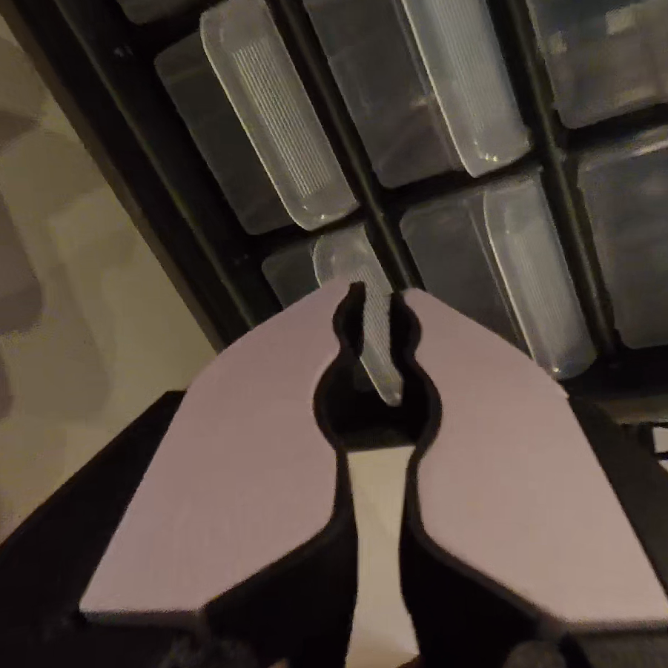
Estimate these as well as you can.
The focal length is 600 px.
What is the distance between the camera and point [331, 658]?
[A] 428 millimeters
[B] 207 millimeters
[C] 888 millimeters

B

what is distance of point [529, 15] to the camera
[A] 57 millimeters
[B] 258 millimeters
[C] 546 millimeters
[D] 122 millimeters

D

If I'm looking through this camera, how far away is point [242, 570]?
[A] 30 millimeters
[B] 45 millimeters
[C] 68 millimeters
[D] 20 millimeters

C

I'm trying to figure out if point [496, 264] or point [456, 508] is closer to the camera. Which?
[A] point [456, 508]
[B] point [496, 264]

A

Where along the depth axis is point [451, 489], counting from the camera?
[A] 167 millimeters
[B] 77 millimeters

B

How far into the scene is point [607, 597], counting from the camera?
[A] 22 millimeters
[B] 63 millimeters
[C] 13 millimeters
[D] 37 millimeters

B

